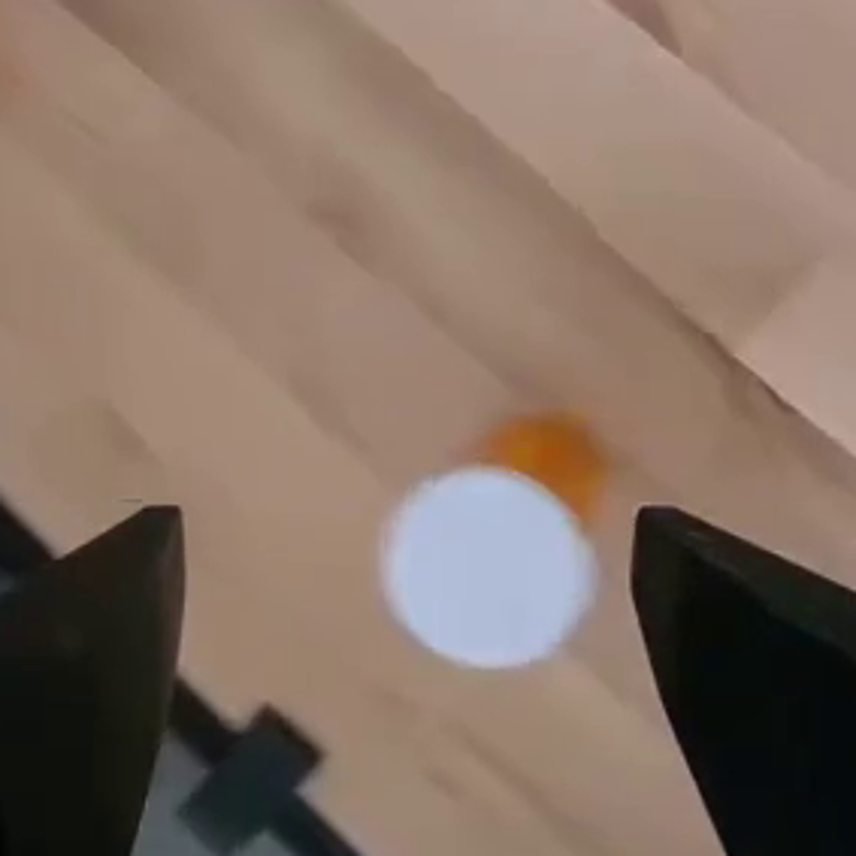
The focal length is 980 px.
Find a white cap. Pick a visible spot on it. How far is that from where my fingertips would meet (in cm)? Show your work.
Where the fingertips would meet: pixel (423, 542), depth ≈ 10.9 cm
White cap: pixel (488, 548), depth ≈ 21.0 cm
Ahead = object depth − fingertip depth = 21.0 − 10.9 = 10.1 cm
Right of the fingertips ≈ 2.4 cm
Down from the fingertips ≈ 1.9 cm
Total distance = √(ahead² + right² + down²) = √(10.1² + 2.4² + 1.9²) = 10.6 cm
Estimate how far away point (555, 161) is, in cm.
25.4
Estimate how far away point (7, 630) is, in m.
0.07
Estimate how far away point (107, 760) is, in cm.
8.0
